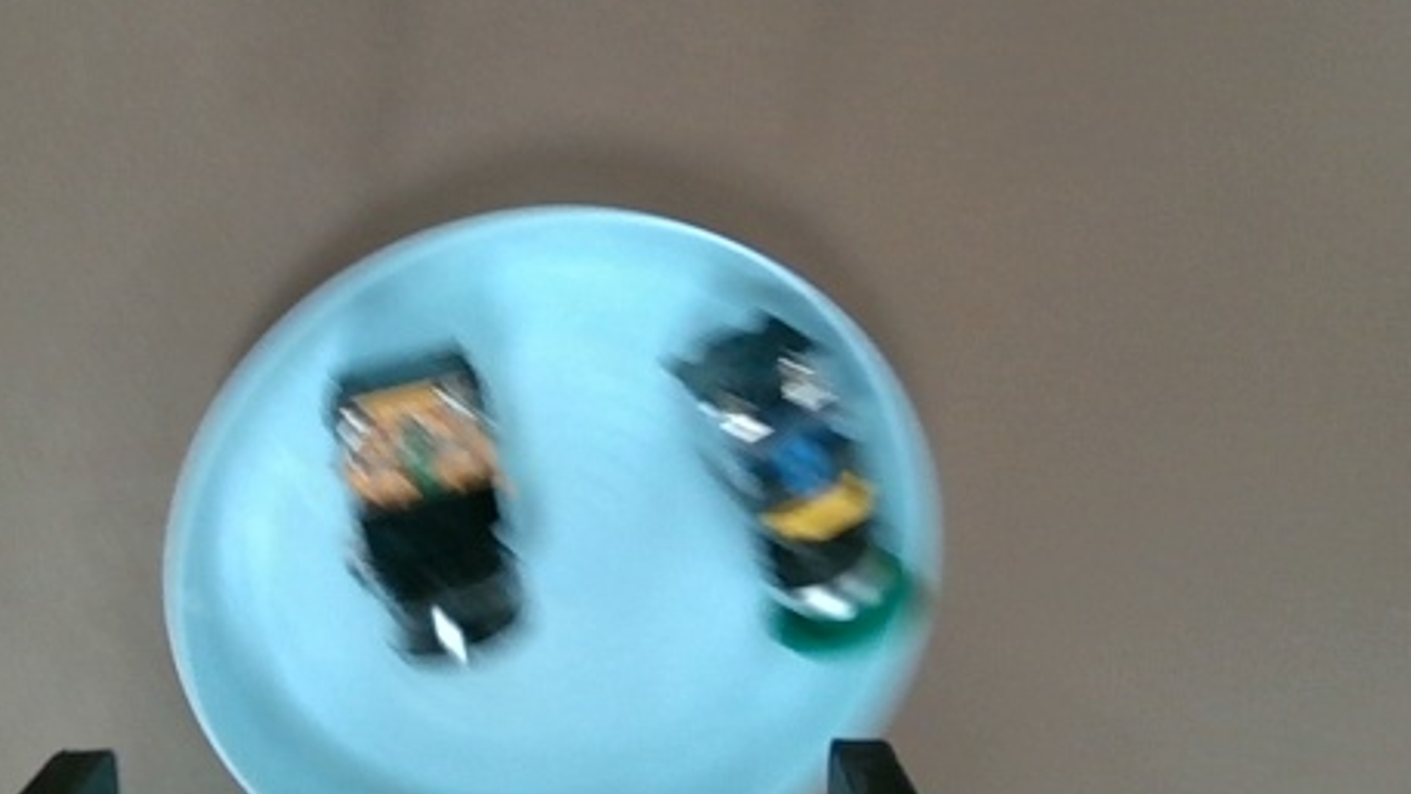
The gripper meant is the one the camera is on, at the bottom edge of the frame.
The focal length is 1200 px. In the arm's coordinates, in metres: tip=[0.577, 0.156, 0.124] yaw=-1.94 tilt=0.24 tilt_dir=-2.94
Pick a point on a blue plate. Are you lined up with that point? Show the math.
Blue plate: at (631, 743)
Going straight down, the gripper lands at: (446, 466)
Offset right in the image ≈ 0.047 m
Offset up in the image ≈ -0.099 m
Image right, in the arm's axes = (cos(yaw), sin(yaw)) = (cos(-1.94), sin(-1.94)) = (-0.361, -0.933)
Image up, in the arm's axes = (-sin(yaw), cos(yaw)) = (0.933, -0.361)
Move = offset right · image right + offset up · image up = 0.047 · (-0.361, -0.933) + (-0.099) · (0.933, -0.361) = (-0.109, -0.008) m
Target = tip + move = (0.577, 0.156) + (-0.109, -0.008) = (0.468, 0.148) m
Distance to move = √((-0.109)² + (-0.008)²) = 0.109 m
Lined up (within 0.02 m)? 0.109 ≥ 0.02, so no
